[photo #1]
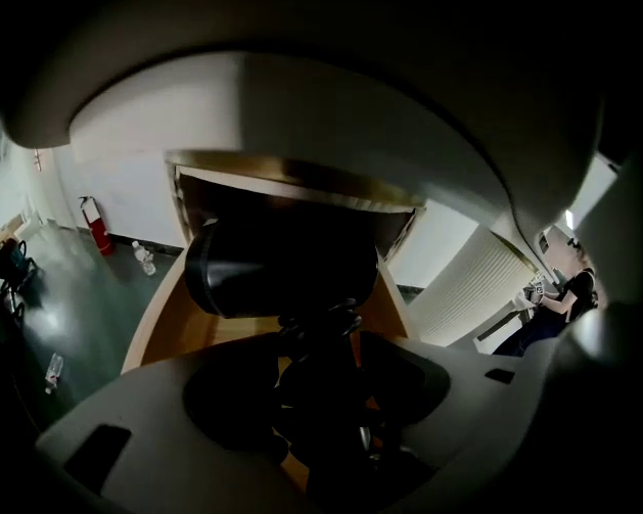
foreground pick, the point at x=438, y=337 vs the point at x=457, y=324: point at x=457, y=324
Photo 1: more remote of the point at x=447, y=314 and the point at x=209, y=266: point at x=447, y=314
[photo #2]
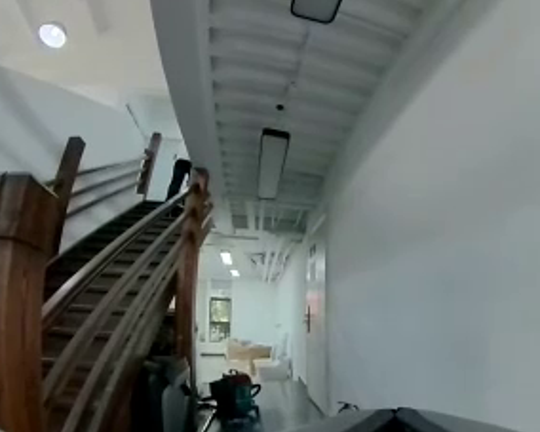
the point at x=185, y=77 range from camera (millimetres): 1799
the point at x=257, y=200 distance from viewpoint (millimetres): 3740
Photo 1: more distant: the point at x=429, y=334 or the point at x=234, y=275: point at x=429, y=334
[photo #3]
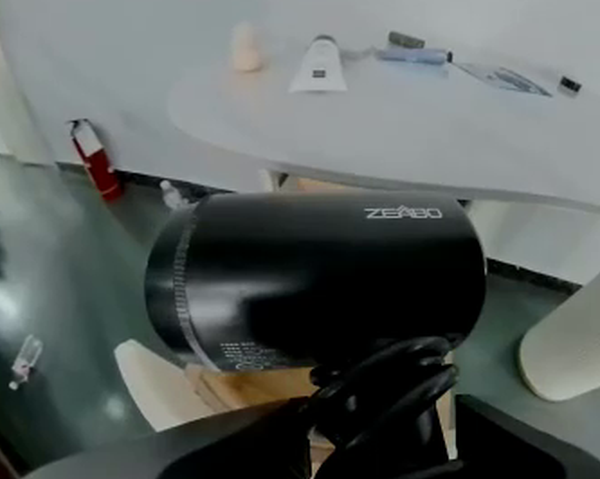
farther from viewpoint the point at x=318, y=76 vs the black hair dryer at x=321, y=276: point at x=318, y=76
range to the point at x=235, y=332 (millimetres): 104
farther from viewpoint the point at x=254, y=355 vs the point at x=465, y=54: point at x=465, y=54
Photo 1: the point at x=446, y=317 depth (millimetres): 457
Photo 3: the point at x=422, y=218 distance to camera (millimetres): 97
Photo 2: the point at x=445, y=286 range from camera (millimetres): 817
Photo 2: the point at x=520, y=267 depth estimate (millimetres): 508
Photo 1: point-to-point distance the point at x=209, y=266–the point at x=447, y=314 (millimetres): 676
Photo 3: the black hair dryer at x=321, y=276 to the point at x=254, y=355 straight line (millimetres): 43
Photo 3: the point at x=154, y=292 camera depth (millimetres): 111
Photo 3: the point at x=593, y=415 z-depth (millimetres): 415
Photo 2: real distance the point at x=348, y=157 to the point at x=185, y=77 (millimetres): 1282
